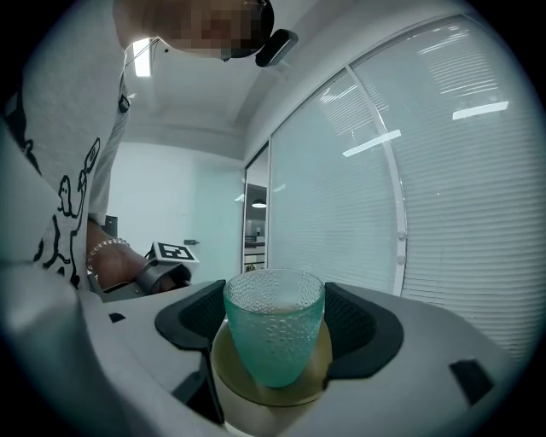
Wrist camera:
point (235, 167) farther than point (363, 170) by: 1.56 meters
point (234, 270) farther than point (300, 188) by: 0.96 meters
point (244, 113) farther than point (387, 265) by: 1.63 meters
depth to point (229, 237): 1.92 meters
